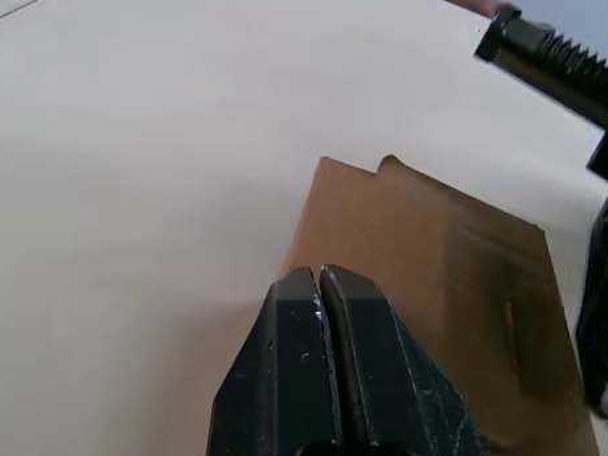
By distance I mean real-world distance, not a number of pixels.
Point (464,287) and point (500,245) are 2.5 centimetres apart.
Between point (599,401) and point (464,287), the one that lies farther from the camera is point (464,287).
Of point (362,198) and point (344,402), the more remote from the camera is point (362,198).
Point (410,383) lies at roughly 6.4 centimetres from the camera.
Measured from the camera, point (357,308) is 7.4 centimetres away.
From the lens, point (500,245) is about 13.4 centimetres away.
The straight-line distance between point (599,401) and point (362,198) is 6.5 centimetres.
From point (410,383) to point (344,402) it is 0.8 centimetres.
